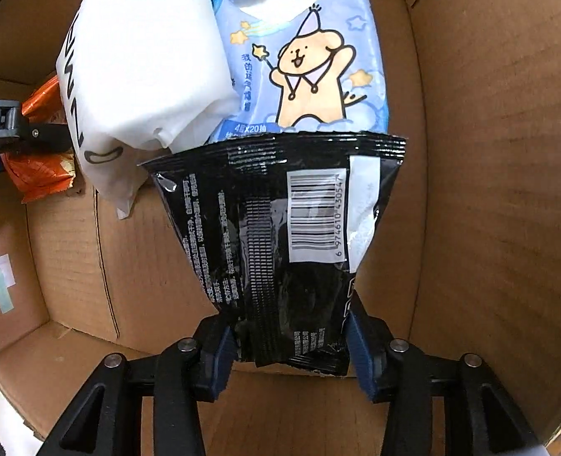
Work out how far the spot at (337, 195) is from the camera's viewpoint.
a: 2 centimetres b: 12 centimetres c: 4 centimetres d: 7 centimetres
d
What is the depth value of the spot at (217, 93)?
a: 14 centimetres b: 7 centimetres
b
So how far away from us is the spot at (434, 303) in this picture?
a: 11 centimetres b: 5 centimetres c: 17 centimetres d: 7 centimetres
a
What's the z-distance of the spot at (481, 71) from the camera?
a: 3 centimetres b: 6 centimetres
b
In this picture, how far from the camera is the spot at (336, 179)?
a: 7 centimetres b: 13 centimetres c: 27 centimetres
a
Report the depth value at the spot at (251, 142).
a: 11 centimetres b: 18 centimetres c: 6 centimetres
c
